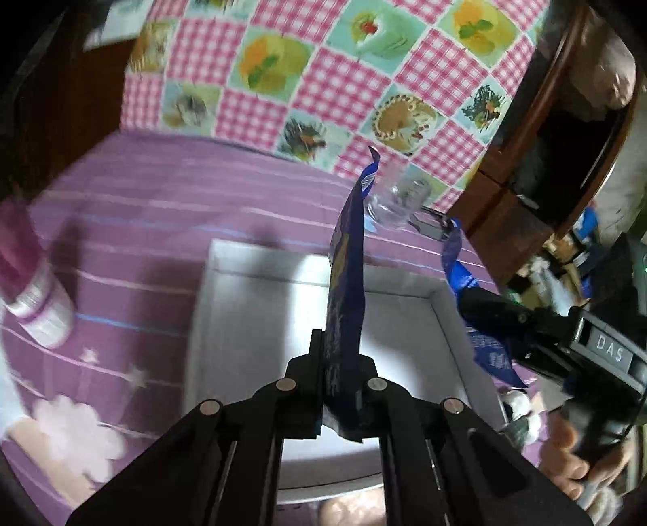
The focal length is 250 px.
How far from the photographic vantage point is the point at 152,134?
13.43 inches

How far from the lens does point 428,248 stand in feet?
1.332

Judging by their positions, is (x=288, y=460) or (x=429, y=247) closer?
(x=288, y=460)

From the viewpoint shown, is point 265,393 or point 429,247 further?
point 429,247

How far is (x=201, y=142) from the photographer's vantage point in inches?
15.07

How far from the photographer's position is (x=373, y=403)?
0.075 m

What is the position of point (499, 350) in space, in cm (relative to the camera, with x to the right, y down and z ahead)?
(9.7, 4.5, 11.2)

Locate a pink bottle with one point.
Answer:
(37, 300)

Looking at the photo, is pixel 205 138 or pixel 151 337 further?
pixel 205 138

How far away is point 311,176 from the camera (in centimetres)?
42.3

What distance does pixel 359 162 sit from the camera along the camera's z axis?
17.67 inches

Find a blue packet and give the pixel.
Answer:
(346, 283)

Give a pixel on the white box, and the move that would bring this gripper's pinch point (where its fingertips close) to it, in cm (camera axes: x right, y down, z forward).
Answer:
(243,259), offset (-7.9, -4.6, 8.8)

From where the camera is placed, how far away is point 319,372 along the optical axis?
0.088m

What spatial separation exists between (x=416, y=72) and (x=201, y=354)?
455 millimetres

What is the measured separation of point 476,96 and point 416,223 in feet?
0.892

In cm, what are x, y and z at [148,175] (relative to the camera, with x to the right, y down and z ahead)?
(-26.9, -14.3, 27.6)

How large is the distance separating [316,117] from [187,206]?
0.260 meters

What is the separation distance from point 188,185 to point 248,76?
20.9cm

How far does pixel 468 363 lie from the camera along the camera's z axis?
0.228 metres
